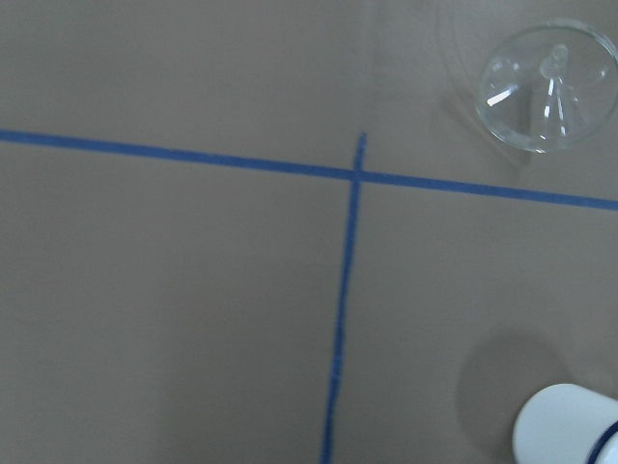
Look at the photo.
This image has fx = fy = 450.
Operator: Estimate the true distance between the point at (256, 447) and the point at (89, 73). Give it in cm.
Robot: 35.0 centimeters.
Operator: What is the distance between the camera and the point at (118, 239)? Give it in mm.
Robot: 378 millimeters.
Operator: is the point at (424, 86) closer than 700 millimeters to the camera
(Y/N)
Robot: Y.
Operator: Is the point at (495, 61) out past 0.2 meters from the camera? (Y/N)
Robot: Y.
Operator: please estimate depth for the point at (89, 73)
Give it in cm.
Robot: 38.3 centimeters.
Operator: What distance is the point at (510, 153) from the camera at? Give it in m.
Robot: 0.431 meters.
